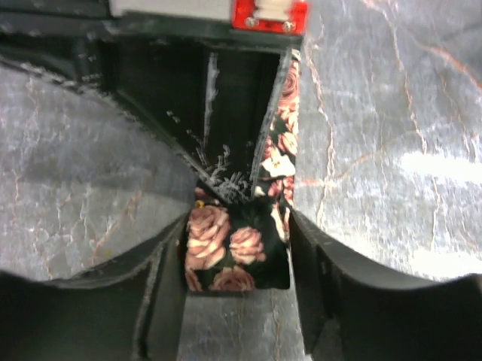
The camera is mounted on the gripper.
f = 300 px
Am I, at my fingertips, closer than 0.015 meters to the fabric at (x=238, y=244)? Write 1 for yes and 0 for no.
0
